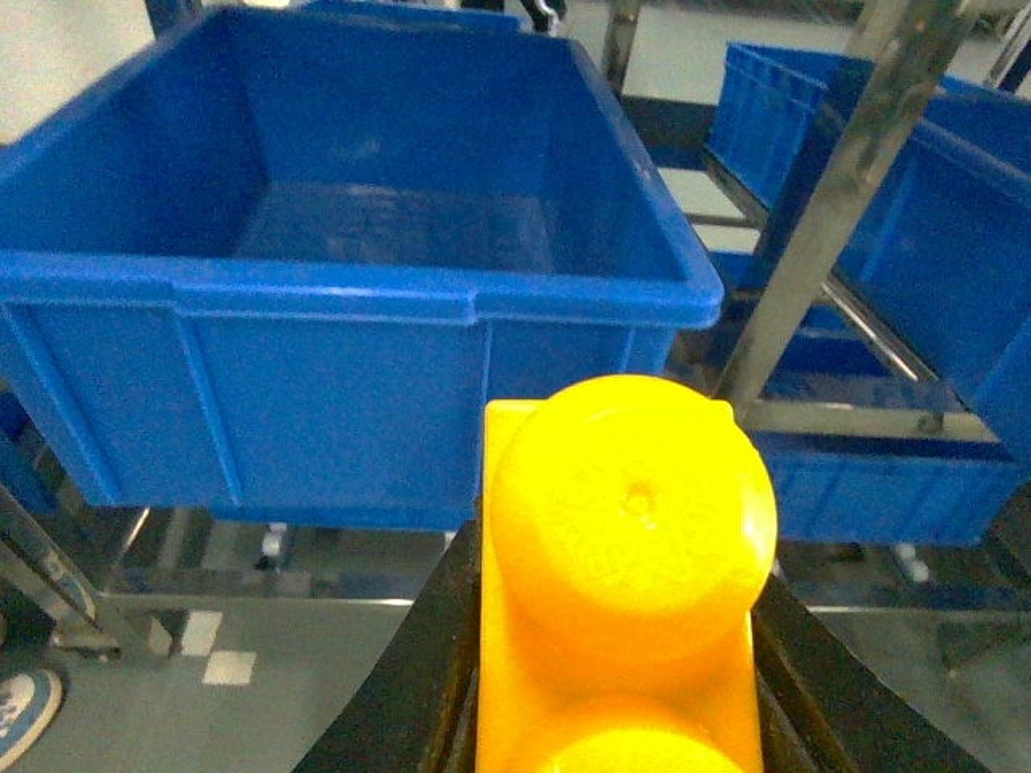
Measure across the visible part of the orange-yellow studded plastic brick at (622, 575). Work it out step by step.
Physical size ≈ 3.1 cm
Endpoints: (483, 572), (763, 580)
Size in the image = sqrt((763 - 483)^2 + (580 - 572)^2) = 280 px
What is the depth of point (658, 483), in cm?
6.4
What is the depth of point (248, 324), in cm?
28.5
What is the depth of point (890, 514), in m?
0.914
